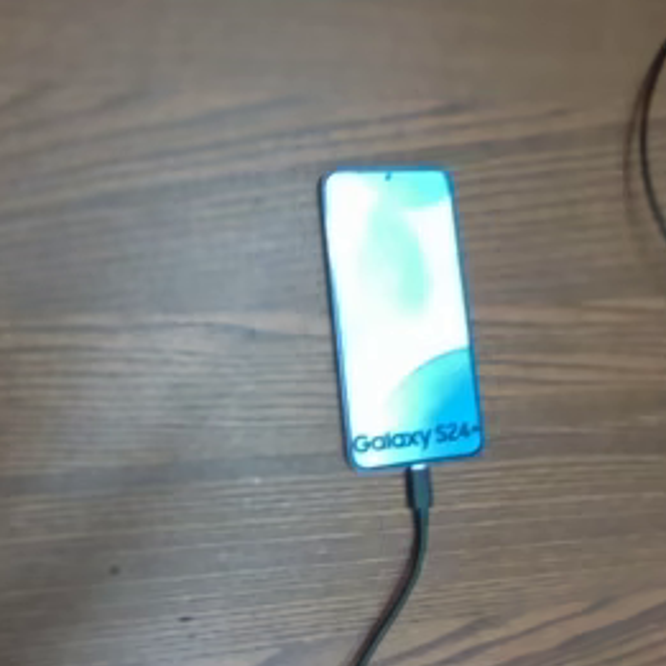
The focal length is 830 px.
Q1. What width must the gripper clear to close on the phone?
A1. 76 millimeters

